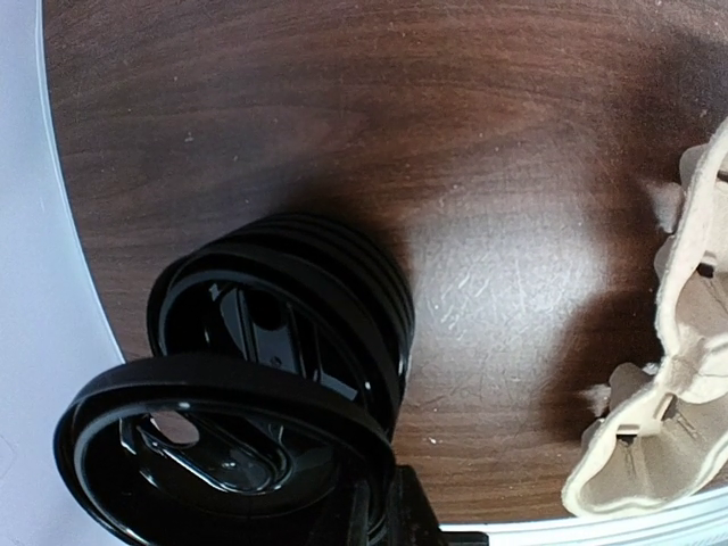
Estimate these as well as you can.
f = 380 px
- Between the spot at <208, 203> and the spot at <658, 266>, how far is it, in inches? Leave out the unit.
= 8.0
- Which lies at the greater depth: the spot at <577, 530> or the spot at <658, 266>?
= spot at <577, 530>
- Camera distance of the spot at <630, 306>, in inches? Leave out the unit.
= 6.1
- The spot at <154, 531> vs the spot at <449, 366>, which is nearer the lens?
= spot at <154, 531>
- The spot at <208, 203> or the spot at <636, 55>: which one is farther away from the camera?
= spot at <208, 203>
